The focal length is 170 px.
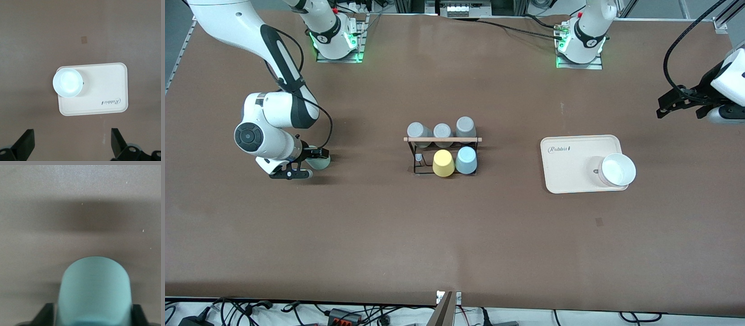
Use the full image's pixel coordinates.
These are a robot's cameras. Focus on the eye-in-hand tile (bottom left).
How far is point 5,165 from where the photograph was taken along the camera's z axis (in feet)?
0.520

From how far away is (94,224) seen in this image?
166 millimetres

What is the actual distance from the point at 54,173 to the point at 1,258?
10.2 cm

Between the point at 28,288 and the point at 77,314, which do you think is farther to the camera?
the point at 28,288

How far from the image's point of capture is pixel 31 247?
0.180 m

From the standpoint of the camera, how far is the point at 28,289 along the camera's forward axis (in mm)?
197

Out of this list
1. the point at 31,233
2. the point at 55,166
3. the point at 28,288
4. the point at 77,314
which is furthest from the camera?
the point at 28,288

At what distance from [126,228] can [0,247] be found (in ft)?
0.420

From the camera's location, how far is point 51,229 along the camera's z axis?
6.77 inches

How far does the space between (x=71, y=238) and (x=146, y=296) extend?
0.108m

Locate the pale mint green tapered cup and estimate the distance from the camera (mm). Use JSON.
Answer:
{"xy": [93, 303], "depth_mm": 117}

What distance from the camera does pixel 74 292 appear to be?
0.134 m

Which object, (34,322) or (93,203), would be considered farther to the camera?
(93,203)

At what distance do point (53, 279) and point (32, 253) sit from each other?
36 millimetres

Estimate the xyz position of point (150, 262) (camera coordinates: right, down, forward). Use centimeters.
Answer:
(7.4, 1.9, 17.2)

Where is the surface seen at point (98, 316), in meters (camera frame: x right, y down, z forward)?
(0.012, 0.046, 0.108)

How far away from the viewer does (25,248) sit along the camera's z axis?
7.16 inches

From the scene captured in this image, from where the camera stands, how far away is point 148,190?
150mm
